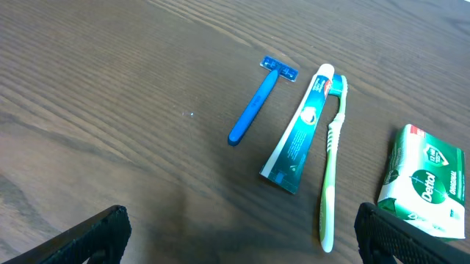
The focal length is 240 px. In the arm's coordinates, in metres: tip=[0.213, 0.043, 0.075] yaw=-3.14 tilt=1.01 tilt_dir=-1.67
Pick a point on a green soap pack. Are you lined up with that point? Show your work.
Green soap pack: at (421, 196)
Going straight down, the gripper lands at: (214, 242)
Gap right in the image ≈ 0.155 m
Gap up in the image ≈ 0.033 m
Image right, in the arm's axes = (cos(yaw), sin(yaw)) = (cos(-3.14), sin(-3.14)) = (-1.000, -0.002)
Image up, in the arm's axes = (-sin(yaw), cos(yaw)) = (0.002, -1.000)
Move = gap right × image right + gap up × image up = 0.155 × (-1.000, -0.002) + 0.033 × (0.002, -1.000) = (-0.155, -0.033) m
New position = tip + move = (0.213, 0.043) + (-0.155, -0.033) = (0.058, 0.010) m
Distance to move = √((-0.155)² + (-0.033)²) = 0.158 m
Lined up (within 0.02 m)? 0.158 ≥ 0.02, so no
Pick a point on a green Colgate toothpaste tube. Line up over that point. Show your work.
Green Colgate toothpaste tube: at (283, 168)
Going straight down, the gripper lands at: (214, 242)
Gap right in the image ≈ 0.053 m
Gap up in the image ≈ 0.057 m
Image right, in the arm's axes = (cos(yaw), sin(yaw)) = (cos(-3.14), sin(-3.14)) = (-1.000, -0.002)
Image up, in the arm's axes = (-sin(yaw), cos(yaw)) = (0.002, -1.000)
Move = gap right × image right + gap up × image up = 0.053 × (-1.000, -0.002) + 0.057 × (0.002, -1.000) = (-0.053, -0.057) m
New position = tip + move = (0.213, 0.043) + (-0.053, -0.057) = (0.160, -0.014) m
Distance to move = √((-0.053)² + (-0.057)²) = 0.078 m
Already lined up (within 0.02 m)? 0.078 ≥ 0.02, so no
